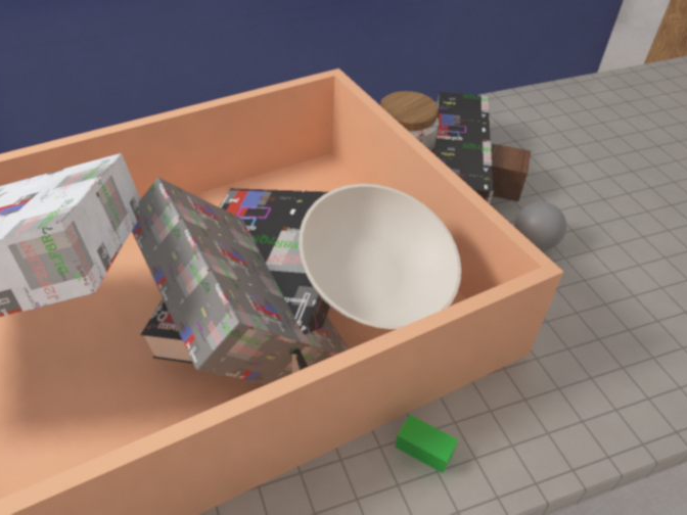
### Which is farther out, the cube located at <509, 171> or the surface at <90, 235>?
the cube located at <509, 171>

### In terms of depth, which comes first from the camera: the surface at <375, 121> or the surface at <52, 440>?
the surface at <52, 440>

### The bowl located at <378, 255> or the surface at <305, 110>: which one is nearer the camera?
the bowl located at <378, 255>

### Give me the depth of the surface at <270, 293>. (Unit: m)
0.549 m

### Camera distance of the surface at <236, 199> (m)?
0.691 m

